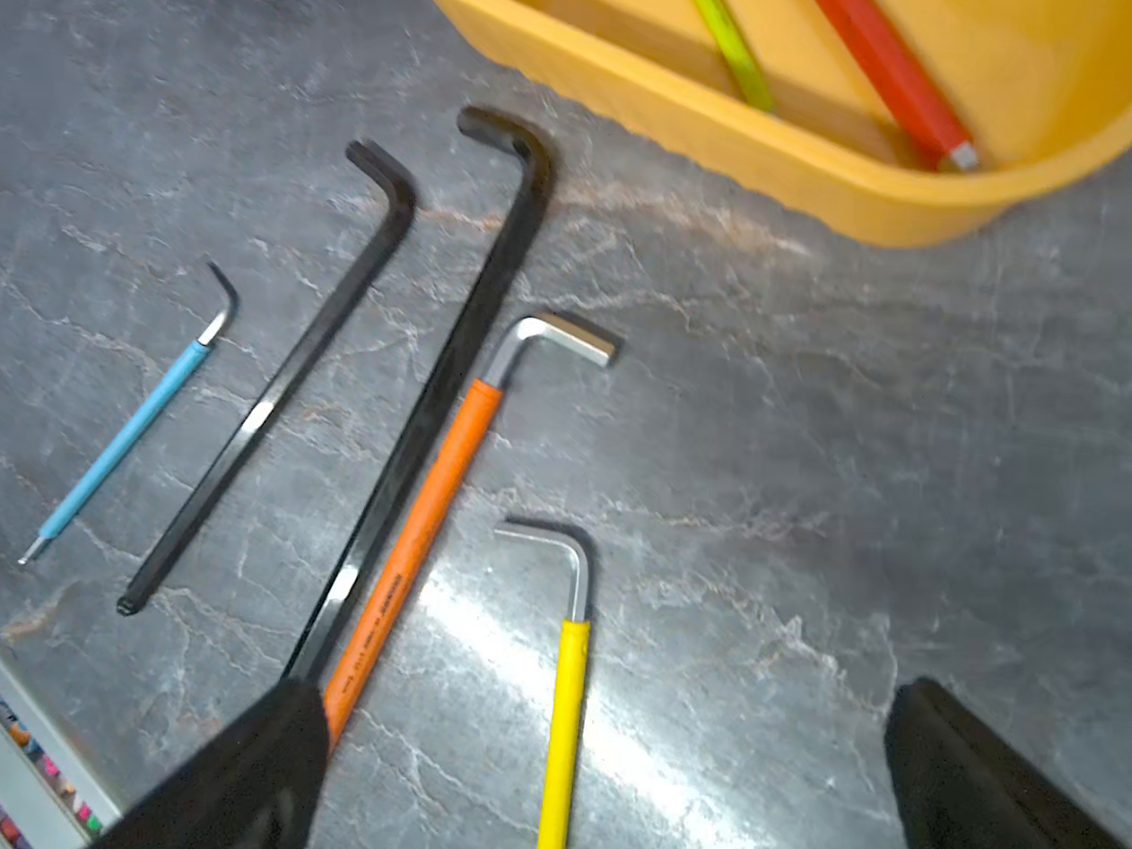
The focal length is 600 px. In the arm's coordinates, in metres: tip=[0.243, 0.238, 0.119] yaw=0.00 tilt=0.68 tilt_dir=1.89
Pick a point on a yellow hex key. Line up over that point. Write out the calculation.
Yellow hex key: pixel (574, 630)
Where the gripper would land: (680, 607)
Offset right in the picture ≈ -0.034 m
Offset up in the picture ≈ -0.007 m
Picture right, in the arm's axes = (cos(yaw), sin(yaw)) = (cos(0.00), sin(0.00)) = (1.000, 0.000)
Picture up, in the arm's axes = (-sin(yaw), cos(yaw)) = (0.000, 1.000)
Move = offset right * picture right + offset up * picture up = -0.034 * (1.000, 0.000) + (-0.007) * (0.000, 1.000) = (-0.034, -0.007) m
New position = tip + move = (0.243, 0.238) + (-0.034, -0.007) = (0.209, 0.231) m
Distance to move = sqrt((-0.034)^2 + (-0.007)^2) = 0.035 m
Already lined up (within 0.02 m)? 0.035 >= 0.02, so no
